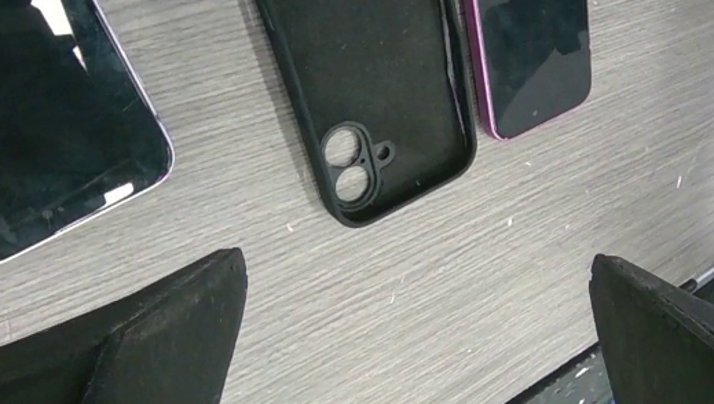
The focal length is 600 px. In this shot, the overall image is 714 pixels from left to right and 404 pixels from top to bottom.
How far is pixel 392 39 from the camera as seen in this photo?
0.779 ft

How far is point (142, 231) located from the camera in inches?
8.76

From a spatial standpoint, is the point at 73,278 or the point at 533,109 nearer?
the point at 73,278

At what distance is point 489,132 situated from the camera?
0.914ft

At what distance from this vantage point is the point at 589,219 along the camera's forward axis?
13.82 inches

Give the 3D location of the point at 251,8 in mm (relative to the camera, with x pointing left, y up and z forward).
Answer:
(37, 68, 213)

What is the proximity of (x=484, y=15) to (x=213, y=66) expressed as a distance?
0.116m

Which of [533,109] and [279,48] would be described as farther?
[533,109]

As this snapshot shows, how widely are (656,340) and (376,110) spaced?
16.3 cm

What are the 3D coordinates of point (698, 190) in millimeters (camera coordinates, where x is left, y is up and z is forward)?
(-248, 8, 404)

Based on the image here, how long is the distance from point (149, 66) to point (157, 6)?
2.0cm

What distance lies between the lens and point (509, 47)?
26.3 centimetres

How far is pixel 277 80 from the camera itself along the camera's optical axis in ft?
0.744

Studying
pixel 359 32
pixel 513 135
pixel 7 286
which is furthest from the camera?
pixel 513 135

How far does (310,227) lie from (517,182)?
120 mm

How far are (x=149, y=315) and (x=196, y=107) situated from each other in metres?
0.124

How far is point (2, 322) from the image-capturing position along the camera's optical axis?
0.691 feet

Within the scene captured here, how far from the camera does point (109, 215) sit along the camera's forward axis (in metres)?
0.215

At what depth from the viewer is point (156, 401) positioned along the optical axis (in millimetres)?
107

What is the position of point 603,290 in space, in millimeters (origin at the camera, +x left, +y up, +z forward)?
(-58, -21, 135)

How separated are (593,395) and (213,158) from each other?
339 millimetres

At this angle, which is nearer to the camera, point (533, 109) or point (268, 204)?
point (268, 204)

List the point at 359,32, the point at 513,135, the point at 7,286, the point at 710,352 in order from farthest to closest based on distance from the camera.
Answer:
the point at 513,135, the point at 359,32, the point at 7,286, the point at 710,352
